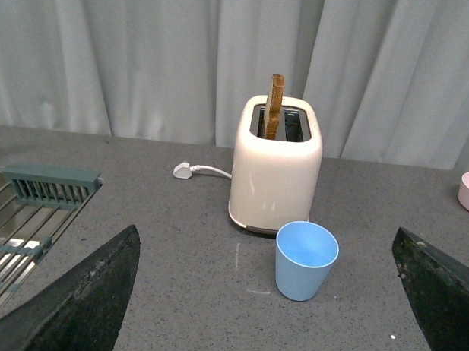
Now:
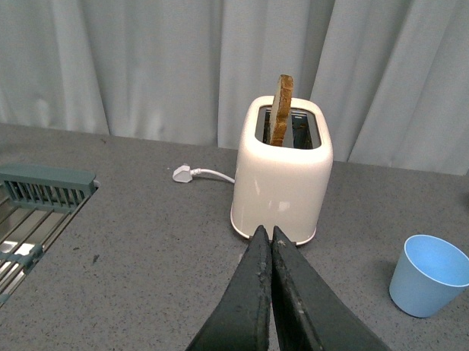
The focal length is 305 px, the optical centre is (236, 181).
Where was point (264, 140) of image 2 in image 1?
[258, 135]
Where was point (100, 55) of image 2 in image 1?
[103, 59]
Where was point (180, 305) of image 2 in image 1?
[182, 288]
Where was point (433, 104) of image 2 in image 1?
[419, 102]
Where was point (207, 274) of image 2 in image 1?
[207, 261]
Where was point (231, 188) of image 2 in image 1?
[228, 183]
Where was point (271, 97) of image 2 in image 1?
[265, 96]
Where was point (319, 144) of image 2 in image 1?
[309, 137]
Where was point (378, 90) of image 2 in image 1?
[367, 88]
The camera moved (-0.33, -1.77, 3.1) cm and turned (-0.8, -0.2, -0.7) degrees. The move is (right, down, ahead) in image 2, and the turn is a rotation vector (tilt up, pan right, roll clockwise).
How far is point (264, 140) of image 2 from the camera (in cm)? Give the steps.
Match in image 1: (258, 135)
Lens distortion: small
With the camera's turn undone = (258, 135) rotated by (0.8, 0.2, 0.7) degrees = (260, 131)
Parallax in y = 131 - 140 = -9 px, too small to triangulate
Depth ≈ 47.2 cm
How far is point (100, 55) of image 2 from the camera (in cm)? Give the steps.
Match in image 1: (103, 59)
Lens distortion: small
With the camera's turn undone = (103, 59) rotated by (0.8, 0.2, 0.7) degrees = (105, 53)
Parallax in x = 105 - 100 = 5 px, too small to triangulate
Depth ≈ 65.0 cm
